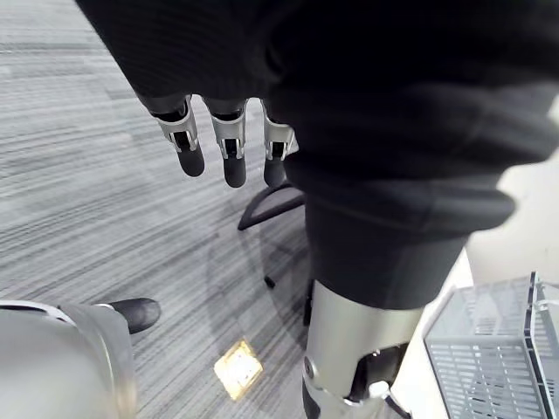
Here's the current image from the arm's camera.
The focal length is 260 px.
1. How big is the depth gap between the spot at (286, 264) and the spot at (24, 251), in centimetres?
That's about 37.7 cm.
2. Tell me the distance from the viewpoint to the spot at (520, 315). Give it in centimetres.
Roughly 46.1 cm.
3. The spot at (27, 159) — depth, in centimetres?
About 51.6 cm.
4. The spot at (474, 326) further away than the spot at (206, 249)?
no
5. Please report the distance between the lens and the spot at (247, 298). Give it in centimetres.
Around 72.6 cm.
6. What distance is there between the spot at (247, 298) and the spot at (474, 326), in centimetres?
I get 51.9 cm.
